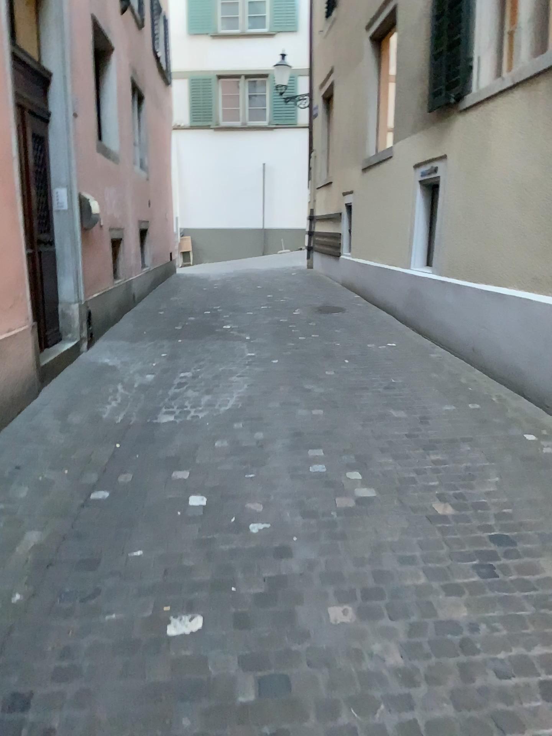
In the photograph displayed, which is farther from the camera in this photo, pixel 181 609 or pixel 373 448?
pixel 373 448

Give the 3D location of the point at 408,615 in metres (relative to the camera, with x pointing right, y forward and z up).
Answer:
(0.48, 2.18, -0.91)

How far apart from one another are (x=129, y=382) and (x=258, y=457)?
179 cm

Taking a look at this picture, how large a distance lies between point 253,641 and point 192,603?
0.31 m

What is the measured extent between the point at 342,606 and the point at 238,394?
103 inches

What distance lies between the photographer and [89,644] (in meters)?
2.06

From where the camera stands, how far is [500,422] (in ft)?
13.4

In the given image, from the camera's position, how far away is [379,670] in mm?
1937

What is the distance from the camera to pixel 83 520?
9.36 feet

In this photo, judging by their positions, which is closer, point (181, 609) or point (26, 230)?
point (181, 609)

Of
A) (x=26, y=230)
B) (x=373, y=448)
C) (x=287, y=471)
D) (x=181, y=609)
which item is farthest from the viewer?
(x=26, y=230)

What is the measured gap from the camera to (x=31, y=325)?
4270mm

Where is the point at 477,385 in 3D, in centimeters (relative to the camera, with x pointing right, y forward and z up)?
(164, 495, -21)

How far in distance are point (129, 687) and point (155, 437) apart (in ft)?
6.89

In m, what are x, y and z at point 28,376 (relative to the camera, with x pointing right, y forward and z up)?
(-1.66, 4.12, -0.11)

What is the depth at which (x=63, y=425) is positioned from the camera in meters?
3.96

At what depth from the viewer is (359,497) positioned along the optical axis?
10.0 ft

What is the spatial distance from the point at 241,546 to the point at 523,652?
1162 millimetres

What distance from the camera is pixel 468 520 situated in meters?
2.82

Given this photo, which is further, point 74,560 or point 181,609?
point 74,560

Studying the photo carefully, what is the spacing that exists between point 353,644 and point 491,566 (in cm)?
74

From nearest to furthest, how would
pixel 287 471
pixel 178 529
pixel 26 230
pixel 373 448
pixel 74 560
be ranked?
pixel 74 560 < pixel 178 529 < pixel 287 471 < pixel 373 448 < pixel 26 230

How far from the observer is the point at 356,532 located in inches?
108
